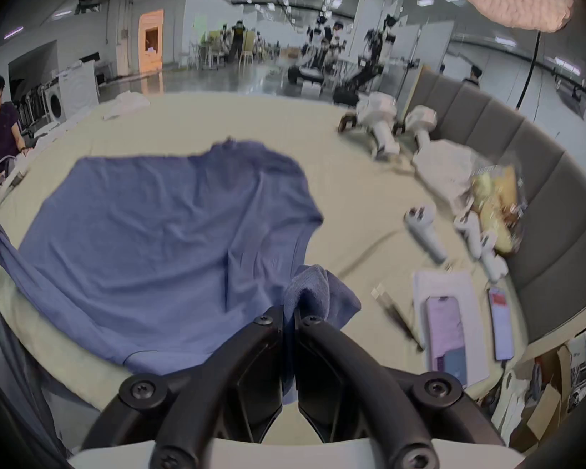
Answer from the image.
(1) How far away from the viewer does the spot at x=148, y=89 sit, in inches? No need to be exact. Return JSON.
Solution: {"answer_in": 104}
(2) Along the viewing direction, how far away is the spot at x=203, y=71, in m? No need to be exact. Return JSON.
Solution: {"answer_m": 3.60}
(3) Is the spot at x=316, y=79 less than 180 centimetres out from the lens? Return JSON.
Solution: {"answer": false}
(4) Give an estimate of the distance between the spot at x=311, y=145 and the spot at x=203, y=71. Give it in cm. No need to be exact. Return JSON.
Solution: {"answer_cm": 536}
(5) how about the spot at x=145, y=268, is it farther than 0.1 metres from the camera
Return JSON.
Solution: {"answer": true}
